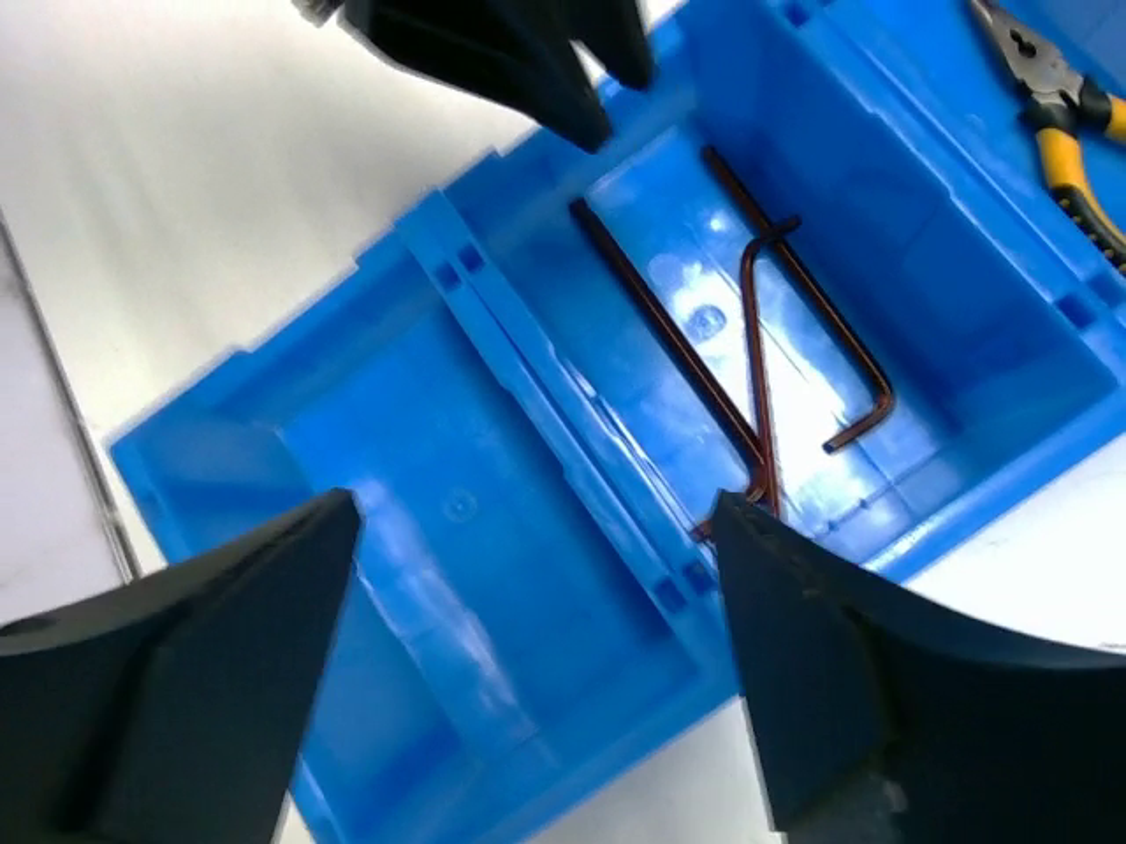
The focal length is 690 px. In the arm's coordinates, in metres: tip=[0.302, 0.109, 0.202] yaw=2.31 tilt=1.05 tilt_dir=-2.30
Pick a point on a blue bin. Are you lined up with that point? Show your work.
Blue bin: at (474, 291)
Going straight down, the gripper lands at: (586, 520)
Gap right in the image ≈ -0.040 m
Gap up in the image ≈ 0.081 m
Image right, in the arm's axes = (cos(yaw), sin(yaw)) = (cos(2.31), sin(2.31)) = (-0.674, 0.739)
Image up, in the arm's axes = (-sin(yaw), cos(yaw)) = (-0.739, -0.674)
Move = gap right × image right + gap up × image up = -0.040 × (-0.674, 0.739) + 0.081 × (-0.739, -0.674) = (-0.033, -0.084) m
Goal = tip + move = (0.302, 0.109) + (-0.033, -0.084) = (0.269, 0.025) m
Distance to move = √((-0.033)² + (-0.084)²) = 0.090 m
Lined up (within 0.02 m)? 0.090 ≥ 0.02, so no
